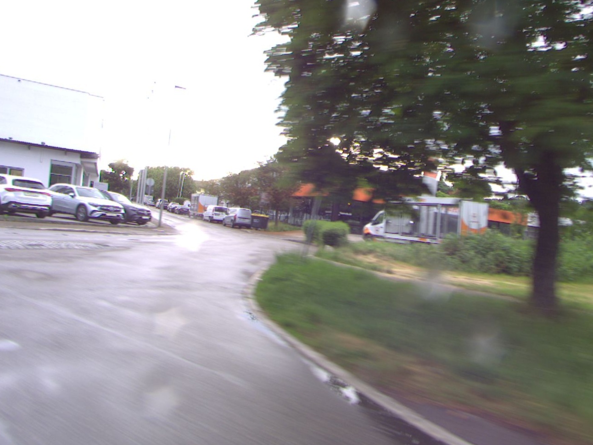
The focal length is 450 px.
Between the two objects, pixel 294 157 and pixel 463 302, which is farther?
pixel 463 302

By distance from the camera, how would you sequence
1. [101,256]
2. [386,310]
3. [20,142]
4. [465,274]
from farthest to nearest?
[20,142]
[465,274]
[101,256]
[386,310]

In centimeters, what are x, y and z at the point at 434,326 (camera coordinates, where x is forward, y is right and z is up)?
(646, 202, -146)

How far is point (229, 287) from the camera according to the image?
969cm

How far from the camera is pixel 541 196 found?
7.83 m

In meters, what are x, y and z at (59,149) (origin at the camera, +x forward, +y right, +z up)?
(46.65, -23.17, 6.89)

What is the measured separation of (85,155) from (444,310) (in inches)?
1827

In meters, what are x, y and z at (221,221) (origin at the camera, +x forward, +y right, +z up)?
(49.19, -7.95, 0.06)

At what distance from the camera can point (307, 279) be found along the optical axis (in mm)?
9716

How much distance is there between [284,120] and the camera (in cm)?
885

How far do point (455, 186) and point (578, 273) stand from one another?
41.9 ft

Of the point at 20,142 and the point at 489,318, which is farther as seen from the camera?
the point at 20,142

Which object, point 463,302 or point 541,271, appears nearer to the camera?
point 541,271

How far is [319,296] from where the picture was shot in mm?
8045

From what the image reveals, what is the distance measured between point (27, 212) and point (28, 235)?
4515 millimetres

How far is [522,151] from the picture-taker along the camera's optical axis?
419 cm

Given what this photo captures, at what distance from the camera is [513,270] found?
62.3ft

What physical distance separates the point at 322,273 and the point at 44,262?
6.00 meters

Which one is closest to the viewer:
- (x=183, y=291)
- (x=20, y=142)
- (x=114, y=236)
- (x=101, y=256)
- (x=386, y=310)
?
(x=386, y=310)

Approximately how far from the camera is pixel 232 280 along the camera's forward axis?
1048 cm

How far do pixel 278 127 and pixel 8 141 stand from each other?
4559 centimetres

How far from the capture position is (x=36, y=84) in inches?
1796

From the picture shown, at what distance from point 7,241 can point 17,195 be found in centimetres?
705
